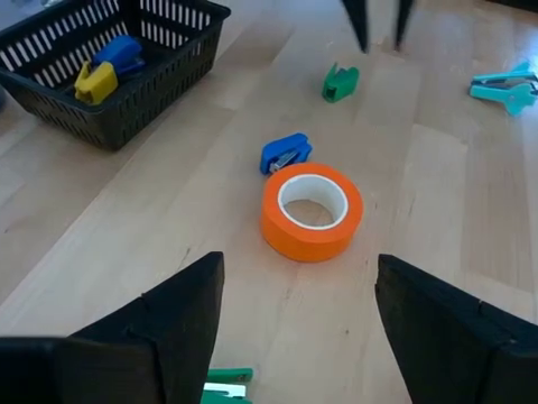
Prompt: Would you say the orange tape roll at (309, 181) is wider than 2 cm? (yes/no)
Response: yes

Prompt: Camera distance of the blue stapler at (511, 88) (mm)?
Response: 328 mm

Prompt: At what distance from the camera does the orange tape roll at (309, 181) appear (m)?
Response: 0.238 m

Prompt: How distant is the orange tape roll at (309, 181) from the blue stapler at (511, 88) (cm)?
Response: 23.5 cm

